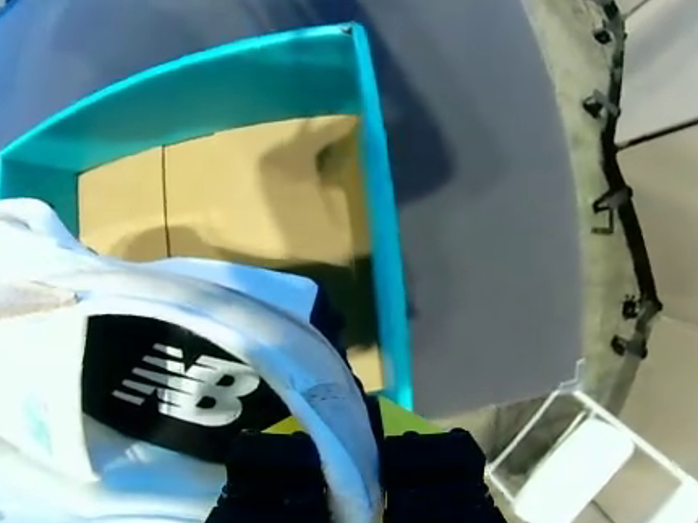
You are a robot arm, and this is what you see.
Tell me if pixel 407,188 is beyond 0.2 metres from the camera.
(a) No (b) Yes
(b)
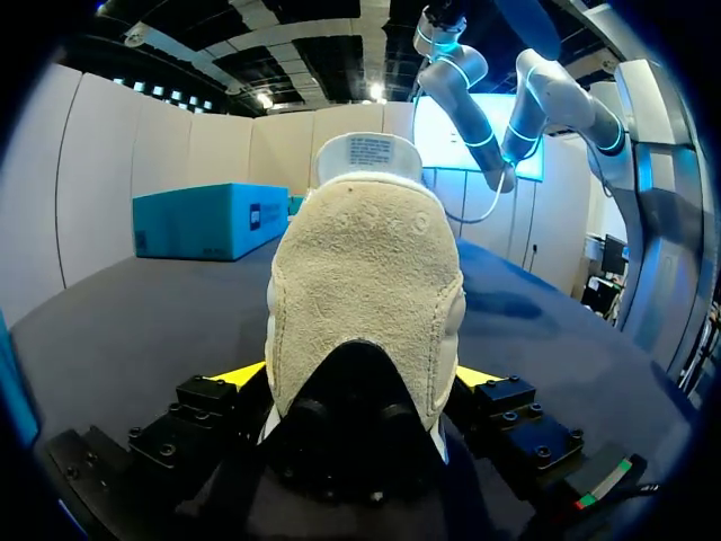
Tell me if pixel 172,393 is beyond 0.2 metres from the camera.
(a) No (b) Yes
(a)
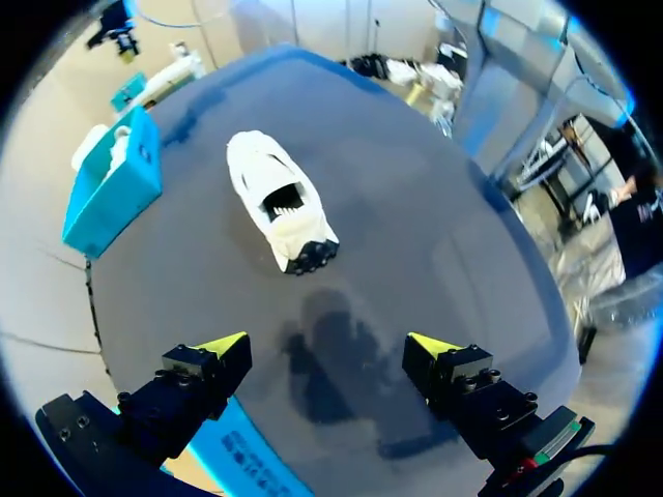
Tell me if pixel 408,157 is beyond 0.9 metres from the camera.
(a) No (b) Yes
(a)
